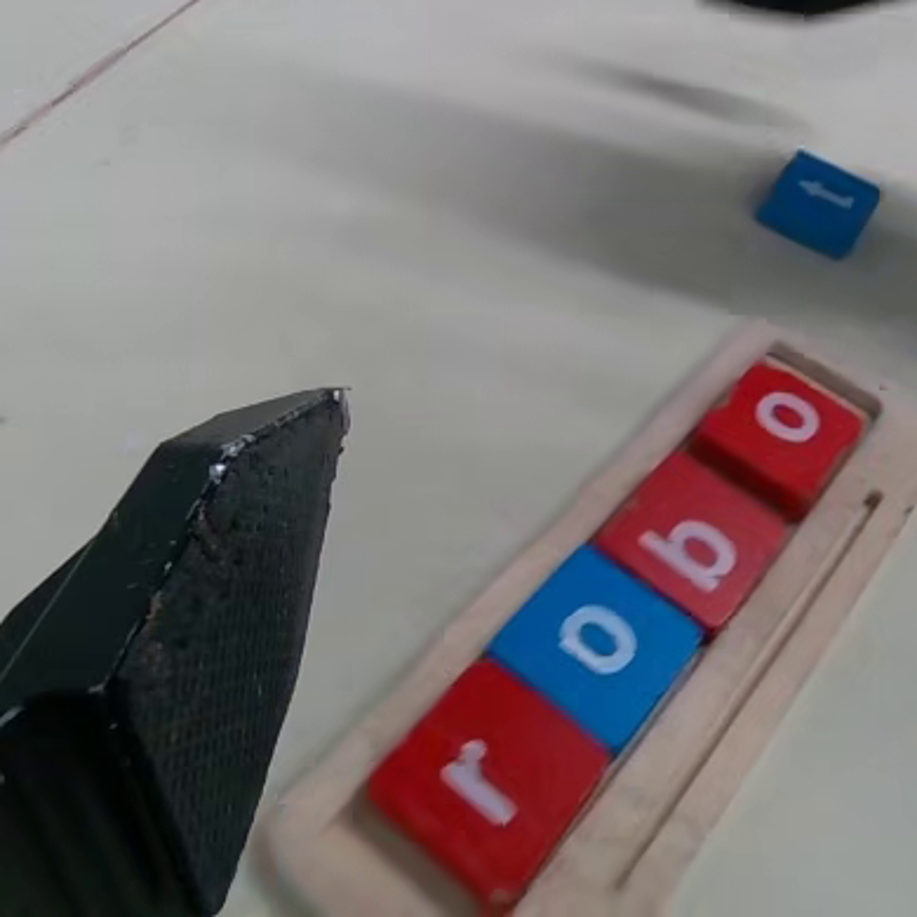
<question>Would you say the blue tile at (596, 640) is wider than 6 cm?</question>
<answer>No</answer>
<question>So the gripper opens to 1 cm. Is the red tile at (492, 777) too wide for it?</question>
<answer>Yes</answer>
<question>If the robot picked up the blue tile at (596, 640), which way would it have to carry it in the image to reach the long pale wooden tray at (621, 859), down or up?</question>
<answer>down</answer>
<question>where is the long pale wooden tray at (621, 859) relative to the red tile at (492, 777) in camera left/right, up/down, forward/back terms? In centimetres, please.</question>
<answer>right: 2.2, down: 1.4, back: 0.1</answer>
